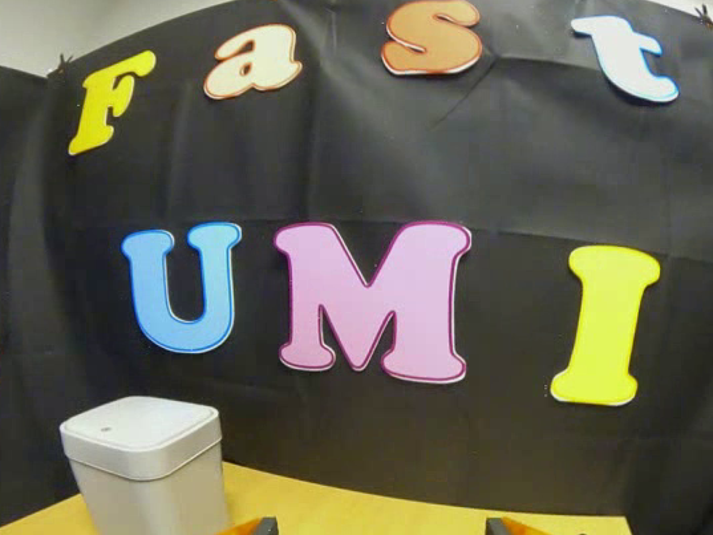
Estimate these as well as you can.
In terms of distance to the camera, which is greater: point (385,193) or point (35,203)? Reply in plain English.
That's point (35,203).
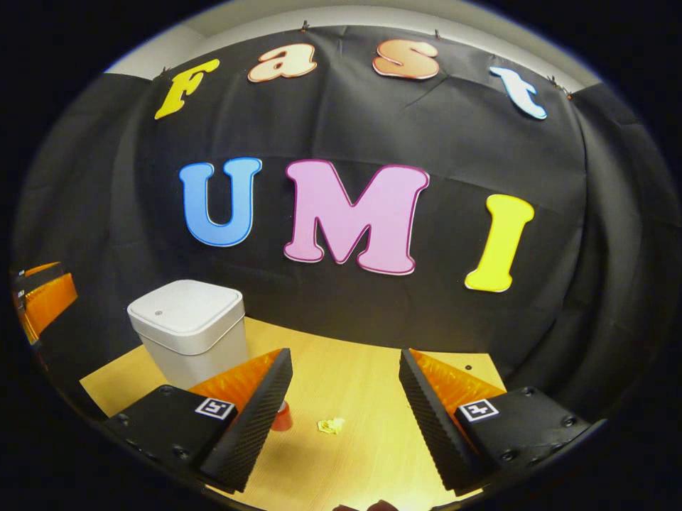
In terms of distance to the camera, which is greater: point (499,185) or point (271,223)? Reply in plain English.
That's point (271,223).
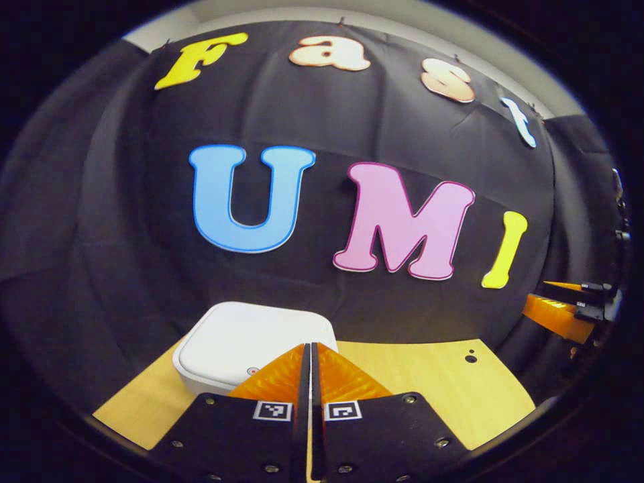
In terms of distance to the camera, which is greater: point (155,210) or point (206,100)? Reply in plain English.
That's point (155,210).
